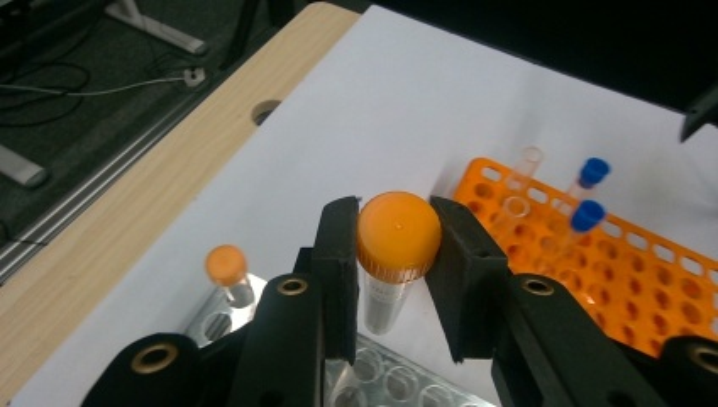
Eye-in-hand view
- depth at the spot at pixel x=21, y=156: 43.6 inches
- lens-to-spot at pixel x=490, y=39 distance: 23.3 inches
- the spot at pixel x=585, y=31 camera range: 21.1 inches
- camera range gap the spot at pixel x=354, y=141 over the spot at pixel x=617, y=280: 4.7 inches
- measured distance the spot at pixel x=617, y=280 to the spot at pixel x=21, y=156: 58.7 inches
- depth at the spot at pixel x=258, y=133: 16.1 inches
